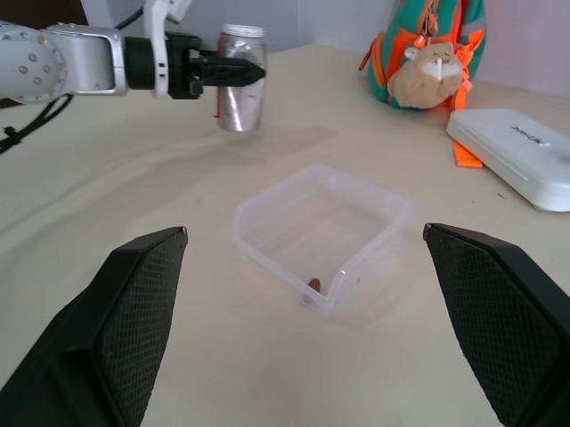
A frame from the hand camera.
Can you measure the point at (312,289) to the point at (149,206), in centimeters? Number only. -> 18.4
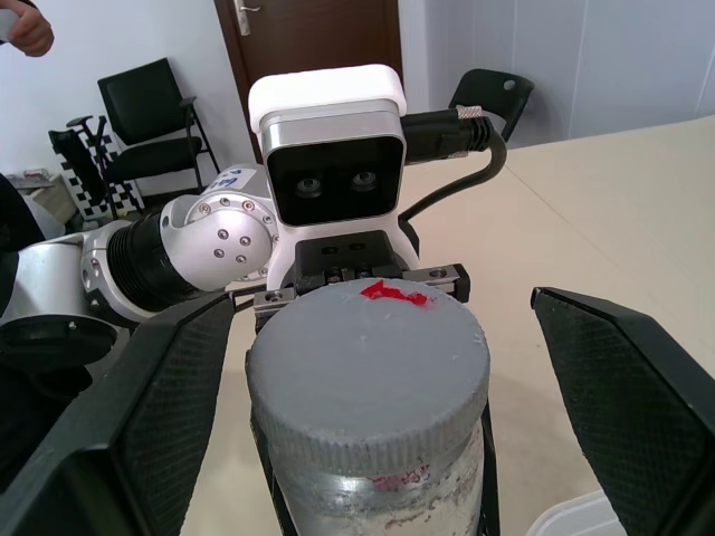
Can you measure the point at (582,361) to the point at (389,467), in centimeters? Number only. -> 4.1
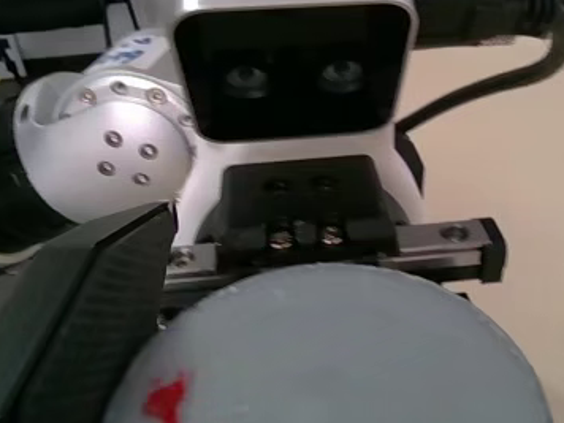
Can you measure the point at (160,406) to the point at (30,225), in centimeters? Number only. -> 19.0
